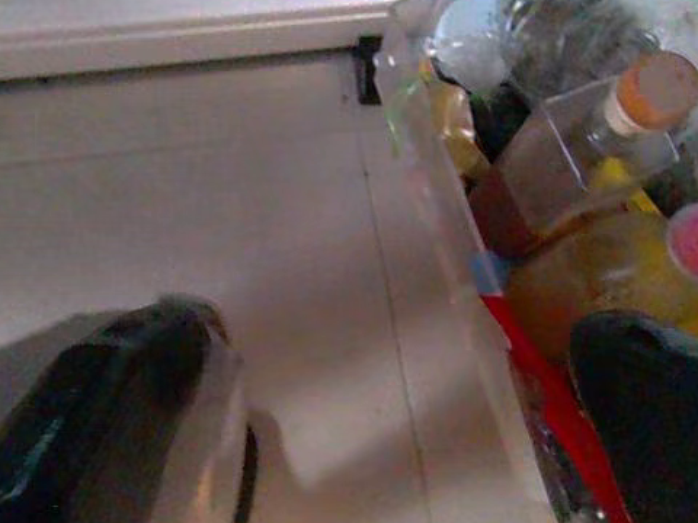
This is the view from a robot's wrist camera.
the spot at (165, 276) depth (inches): 22
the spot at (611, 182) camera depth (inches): 13
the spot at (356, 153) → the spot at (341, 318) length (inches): 7
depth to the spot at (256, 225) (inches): 23
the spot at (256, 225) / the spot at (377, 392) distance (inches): 8
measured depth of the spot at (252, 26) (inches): 23
